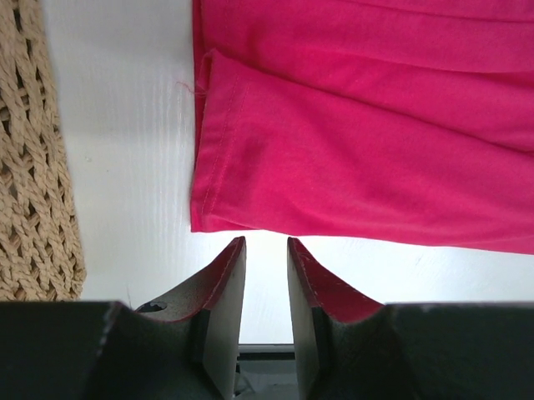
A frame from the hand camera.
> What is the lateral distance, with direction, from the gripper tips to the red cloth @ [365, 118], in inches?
Right 2.6 inches.
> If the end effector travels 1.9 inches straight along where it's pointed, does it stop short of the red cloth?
Yep.
